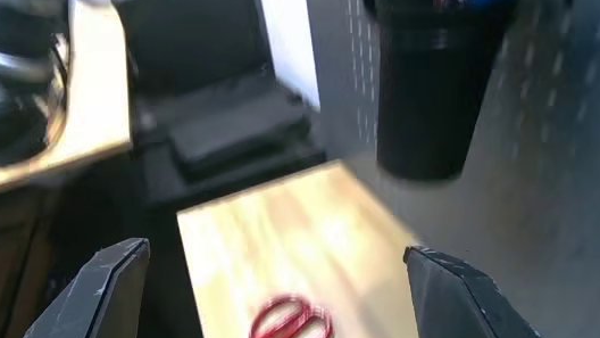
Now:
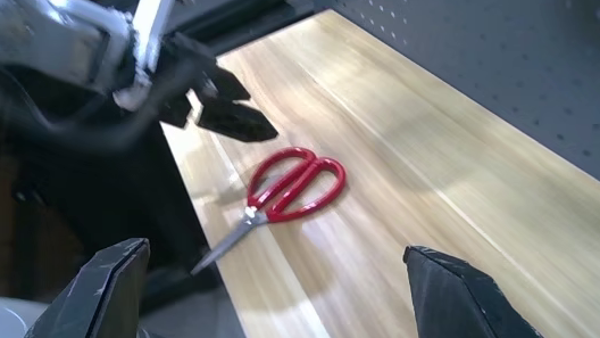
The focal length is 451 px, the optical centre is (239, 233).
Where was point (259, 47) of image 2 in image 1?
[274, 189]
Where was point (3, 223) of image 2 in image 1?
[29, 297]
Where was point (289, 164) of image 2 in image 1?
[286, 310]
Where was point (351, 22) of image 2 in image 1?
[356, 176]
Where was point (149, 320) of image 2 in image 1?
out of view
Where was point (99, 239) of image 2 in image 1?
hidden
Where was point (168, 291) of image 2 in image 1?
out of view
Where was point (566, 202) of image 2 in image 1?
out of view
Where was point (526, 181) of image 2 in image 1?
out of view
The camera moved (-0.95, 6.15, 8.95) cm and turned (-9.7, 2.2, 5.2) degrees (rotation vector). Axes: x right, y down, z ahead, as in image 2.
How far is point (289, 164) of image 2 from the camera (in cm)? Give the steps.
Match in image 1: (286, 310)
Lens distortion: small
Without the rotation = (286, 310) rotated by (9.7, -2.2, -5.2) degrees = (271, 229)
Parallax in y = 229 - 164 = 65 px
Pixels from centre = 229 - 233 = -4 px
Depth = (focal length * move down - pixels from centre * move ahead) / parallax = (451 * 6.15 - (-4) * 8.95) / 65 = (2773.65 - (-35.8)) / 65 = 2809.45 / 65 = 43.2 cm
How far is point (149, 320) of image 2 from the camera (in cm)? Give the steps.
Match in image 1: out of view, so can't triangulate
Depth ≈ 111.6 cm
